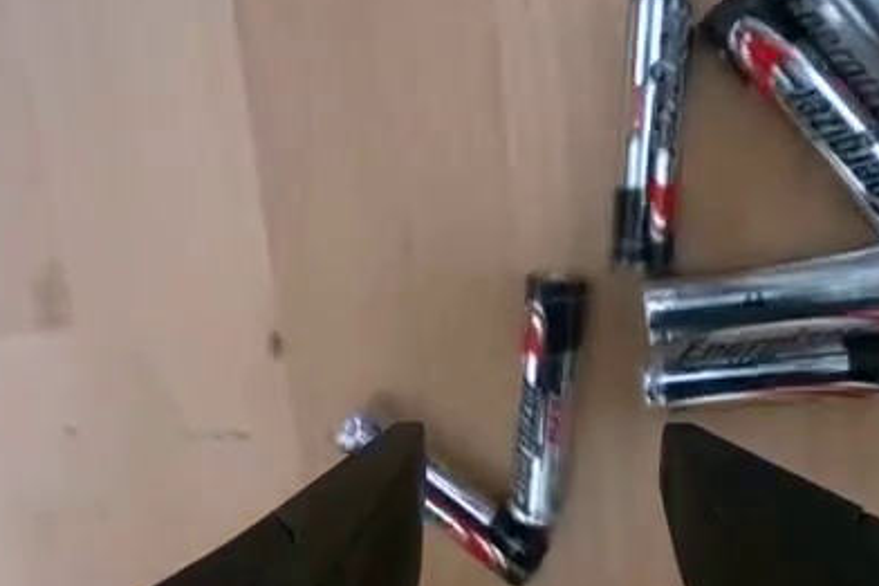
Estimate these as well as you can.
[request] Across and up/down, how far is the silvery Energizer battery at pixel x=750, y=28 from where the TCP is pointing in cm? No need to be exact. Reply in plain English.
[reply] Aiming the tool tip at the silvery Energizer battery at pixel x=750, y=28 without moving forward requires 3 centimetres right and 6 centimetres up.
[request] How far off is the silvery Energizer battery at pixel x=750, y=28 from whoever took this picture in cm? No need to be exact. Reply in plain English.
[reply] The depth at the silvery Energizer battery at pixel x=750, y=28 is 10 centimetres.
